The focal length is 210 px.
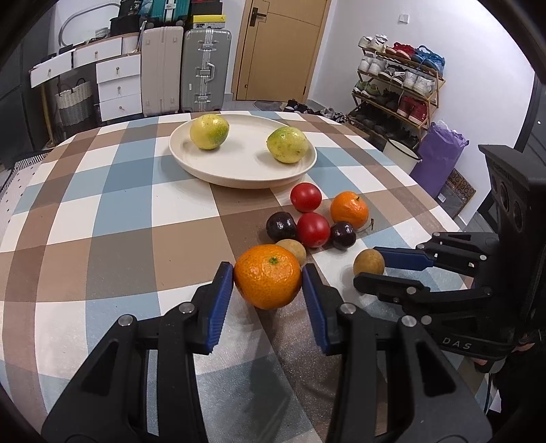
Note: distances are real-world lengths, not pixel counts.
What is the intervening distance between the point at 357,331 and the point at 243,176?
21.1 centimetres

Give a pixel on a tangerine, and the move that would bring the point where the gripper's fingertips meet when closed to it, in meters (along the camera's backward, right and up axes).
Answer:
(268, 276), offset (0.020, 0.001, 0.001)

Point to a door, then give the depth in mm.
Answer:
(276,48), 1663 mm

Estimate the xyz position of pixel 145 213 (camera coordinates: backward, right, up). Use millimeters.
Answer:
(-180, -118, 0)

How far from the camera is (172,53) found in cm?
102.1

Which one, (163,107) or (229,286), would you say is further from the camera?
(163,107)

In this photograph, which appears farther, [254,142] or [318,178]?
[254,142]

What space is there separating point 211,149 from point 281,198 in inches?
4.95

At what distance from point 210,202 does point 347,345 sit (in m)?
0.179

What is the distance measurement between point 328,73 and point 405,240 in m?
2.348

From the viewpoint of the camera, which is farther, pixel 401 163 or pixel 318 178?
pixel 401 163

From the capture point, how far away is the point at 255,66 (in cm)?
175.1

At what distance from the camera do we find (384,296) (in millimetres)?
125

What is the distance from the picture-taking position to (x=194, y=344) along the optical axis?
63mm

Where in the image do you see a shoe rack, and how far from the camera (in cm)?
(399, 85), 101.2 cm

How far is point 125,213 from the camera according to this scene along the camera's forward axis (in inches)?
6.87

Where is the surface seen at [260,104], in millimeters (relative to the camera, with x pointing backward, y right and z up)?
(-1972, -63, 1132)

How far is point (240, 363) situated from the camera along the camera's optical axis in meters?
0.107

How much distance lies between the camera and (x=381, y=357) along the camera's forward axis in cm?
10.9

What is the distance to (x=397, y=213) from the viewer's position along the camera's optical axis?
0.838ft
